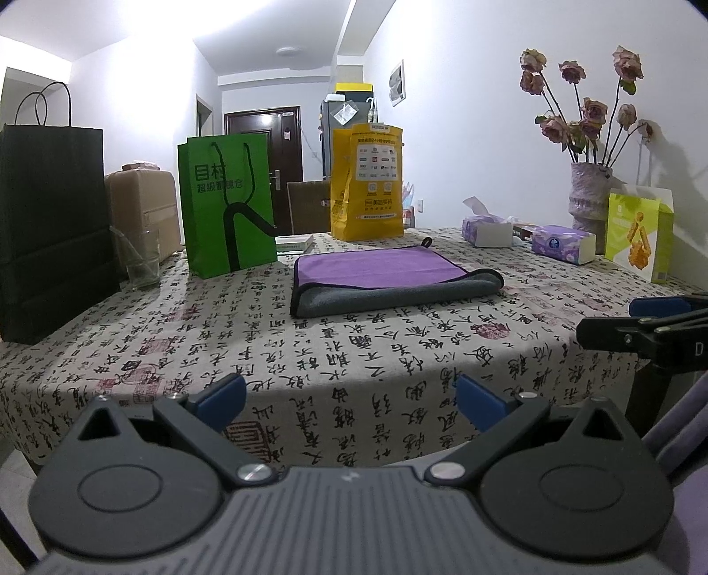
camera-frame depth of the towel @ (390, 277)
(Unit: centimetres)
53.5
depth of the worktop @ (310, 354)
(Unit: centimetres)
31.6
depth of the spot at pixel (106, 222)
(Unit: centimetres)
49.1
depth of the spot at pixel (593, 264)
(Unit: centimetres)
60.8
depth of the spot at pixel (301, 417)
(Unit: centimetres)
26.7
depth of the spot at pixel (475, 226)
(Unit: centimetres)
75.4
